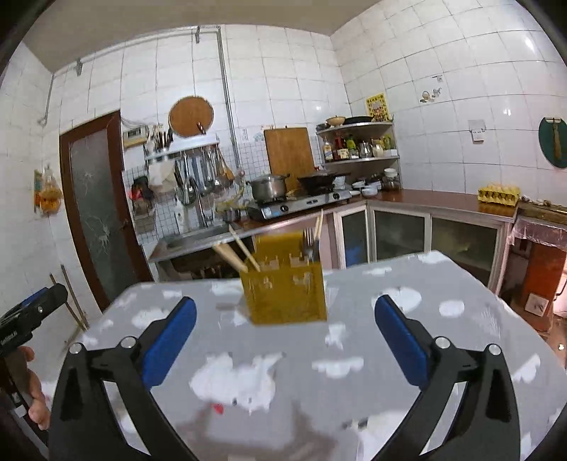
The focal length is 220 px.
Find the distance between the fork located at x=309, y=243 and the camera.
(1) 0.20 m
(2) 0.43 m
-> 2
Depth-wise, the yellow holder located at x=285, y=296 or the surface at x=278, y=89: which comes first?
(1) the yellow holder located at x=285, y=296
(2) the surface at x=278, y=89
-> 1
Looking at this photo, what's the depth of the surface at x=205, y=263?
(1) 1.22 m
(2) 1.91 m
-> 1
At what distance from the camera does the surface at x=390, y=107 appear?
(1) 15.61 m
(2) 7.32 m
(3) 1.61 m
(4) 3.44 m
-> 3
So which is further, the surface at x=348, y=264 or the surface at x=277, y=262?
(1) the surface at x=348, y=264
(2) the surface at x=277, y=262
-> 1
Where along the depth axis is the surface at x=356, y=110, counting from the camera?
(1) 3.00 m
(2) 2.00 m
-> 2
